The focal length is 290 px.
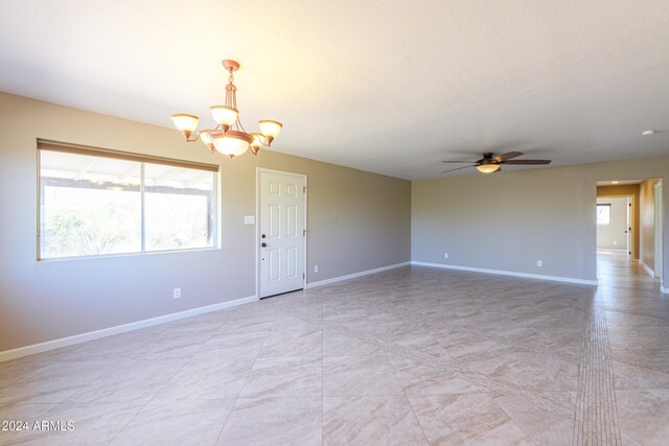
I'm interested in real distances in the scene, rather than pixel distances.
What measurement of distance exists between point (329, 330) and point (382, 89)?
2.67 m

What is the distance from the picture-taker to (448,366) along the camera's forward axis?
8.63 ft

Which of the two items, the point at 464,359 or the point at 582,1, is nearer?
the point at 582,1

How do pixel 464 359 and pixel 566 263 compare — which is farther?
pixel 566 263

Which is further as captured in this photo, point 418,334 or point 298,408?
point 418,334

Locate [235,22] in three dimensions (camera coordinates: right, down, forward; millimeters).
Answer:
(-600, -1220, 1783)

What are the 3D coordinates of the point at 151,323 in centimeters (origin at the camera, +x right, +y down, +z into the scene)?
(-226, 123, 361)

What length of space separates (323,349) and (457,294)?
310 cm

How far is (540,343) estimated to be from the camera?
3098 mm

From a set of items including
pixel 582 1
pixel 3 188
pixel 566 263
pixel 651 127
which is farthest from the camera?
pixel 566 263

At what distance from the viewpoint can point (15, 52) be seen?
2.10 meters

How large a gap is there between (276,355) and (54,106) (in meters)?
3.36

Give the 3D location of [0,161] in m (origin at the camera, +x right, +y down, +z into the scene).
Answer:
(-3.08, -0.57, 2.71)

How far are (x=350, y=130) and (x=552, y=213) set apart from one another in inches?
202

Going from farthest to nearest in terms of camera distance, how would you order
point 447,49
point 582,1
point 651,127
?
point 651,127, point 447,49, point 582,1

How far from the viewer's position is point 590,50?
6.62 feet

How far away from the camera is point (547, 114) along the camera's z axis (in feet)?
10.5

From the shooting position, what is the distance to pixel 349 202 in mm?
6379

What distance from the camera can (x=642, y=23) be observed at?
1.75 m

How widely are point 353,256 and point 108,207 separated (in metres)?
4.47

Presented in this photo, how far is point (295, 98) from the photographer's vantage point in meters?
2.87

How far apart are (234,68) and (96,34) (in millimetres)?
854

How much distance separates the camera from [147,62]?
223 centimetres
